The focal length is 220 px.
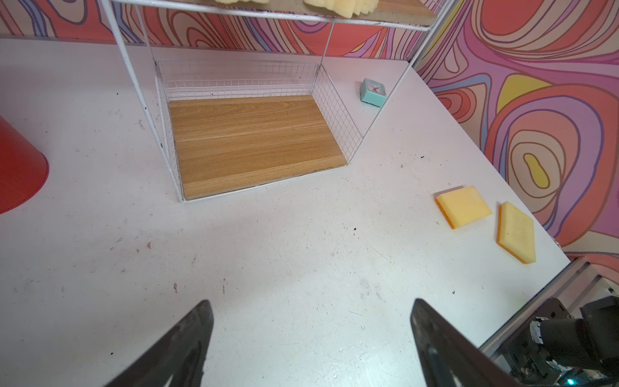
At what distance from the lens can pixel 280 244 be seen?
1.085 feet

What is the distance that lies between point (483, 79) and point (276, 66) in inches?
23.80

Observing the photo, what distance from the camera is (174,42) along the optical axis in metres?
0.499

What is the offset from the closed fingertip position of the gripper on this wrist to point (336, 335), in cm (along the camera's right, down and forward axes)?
(3.5, 13.4, 19.9)

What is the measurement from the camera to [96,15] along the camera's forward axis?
417mm

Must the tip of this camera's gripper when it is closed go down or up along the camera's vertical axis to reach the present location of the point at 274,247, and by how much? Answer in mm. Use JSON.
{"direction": "down", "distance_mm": 30}

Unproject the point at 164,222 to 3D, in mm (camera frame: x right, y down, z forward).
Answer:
(-204, 42, 301)

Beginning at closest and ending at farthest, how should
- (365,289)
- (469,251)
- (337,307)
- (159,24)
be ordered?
1. (337,307)
2. (365,289)
3. (469,251)
4. (159,24)

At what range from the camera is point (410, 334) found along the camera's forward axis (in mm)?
322

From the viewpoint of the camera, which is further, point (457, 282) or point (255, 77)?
point (255, 77)

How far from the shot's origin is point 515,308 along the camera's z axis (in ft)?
1.302

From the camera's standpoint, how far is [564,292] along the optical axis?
0.450 meters

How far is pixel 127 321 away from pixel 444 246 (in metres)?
0.499

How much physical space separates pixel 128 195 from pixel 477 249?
62.1 centimetres

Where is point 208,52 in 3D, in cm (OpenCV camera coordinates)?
(-24.0, -30.0, 50.2)

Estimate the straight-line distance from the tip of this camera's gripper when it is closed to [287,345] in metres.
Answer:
0.224

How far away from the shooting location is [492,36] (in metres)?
0.602

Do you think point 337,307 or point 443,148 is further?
point 443,148

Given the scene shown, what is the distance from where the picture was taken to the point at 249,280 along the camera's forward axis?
0.296 m

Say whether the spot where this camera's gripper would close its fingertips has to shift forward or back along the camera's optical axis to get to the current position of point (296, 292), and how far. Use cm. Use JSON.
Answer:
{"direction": "forward", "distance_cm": 21.1}

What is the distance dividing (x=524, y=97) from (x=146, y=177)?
2.846 feet

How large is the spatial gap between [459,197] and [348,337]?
14.36 inches

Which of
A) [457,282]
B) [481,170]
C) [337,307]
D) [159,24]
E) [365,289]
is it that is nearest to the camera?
[337,307]

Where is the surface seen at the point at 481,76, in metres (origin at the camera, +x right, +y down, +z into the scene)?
(0.505, -0.316, 0.643)

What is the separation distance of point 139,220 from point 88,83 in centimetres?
26.9

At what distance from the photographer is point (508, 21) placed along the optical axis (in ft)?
1.863

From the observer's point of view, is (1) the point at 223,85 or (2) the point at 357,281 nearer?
(2) the point at 357,281
